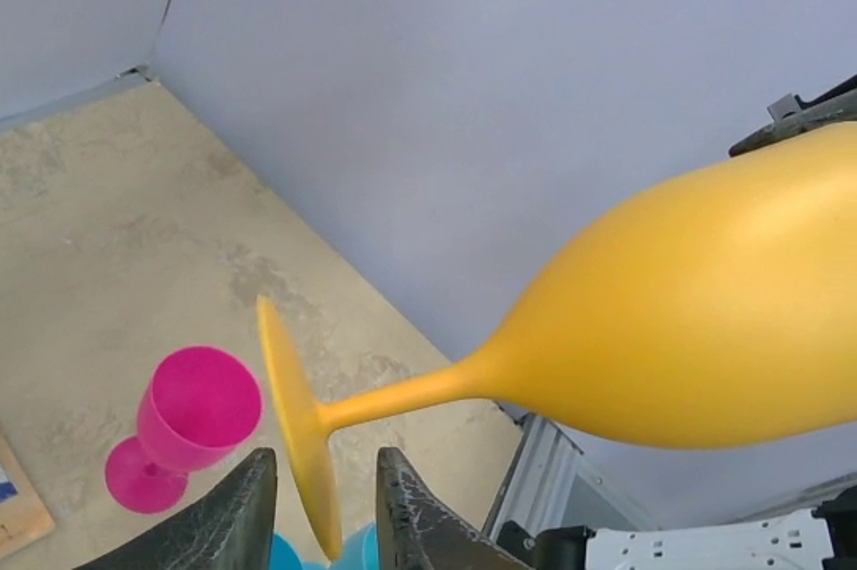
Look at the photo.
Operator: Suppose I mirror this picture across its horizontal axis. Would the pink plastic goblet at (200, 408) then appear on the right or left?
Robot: Left
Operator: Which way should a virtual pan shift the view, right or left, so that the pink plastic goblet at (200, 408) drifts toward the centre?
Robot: Left
